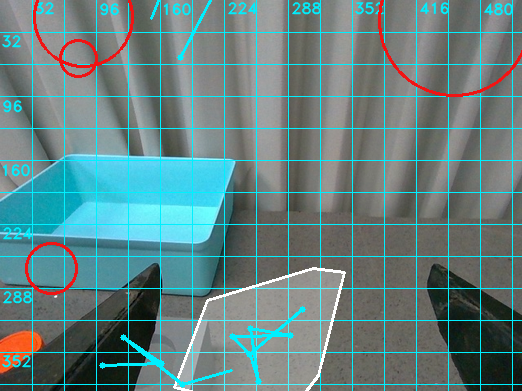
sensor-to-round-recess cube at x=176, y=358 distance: 28.1 cm
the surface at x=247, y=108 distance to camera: 56.5 cm
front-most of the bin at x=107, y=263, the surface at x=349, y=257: the bin at x=107, y=263
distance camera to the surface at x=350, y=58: 48.5 cm
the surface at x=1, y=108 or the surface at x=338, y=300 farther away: the surface at x=1, y=108
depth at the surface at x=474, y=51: 48.4 cm
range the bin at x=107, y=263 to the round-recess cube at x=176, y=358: 18.5 cm
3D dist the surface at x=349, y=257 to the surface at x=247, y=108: 30.4 cm
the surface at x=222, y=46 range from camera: 50.8 cm
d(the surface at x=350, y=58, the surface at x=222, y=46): 19.7 cm
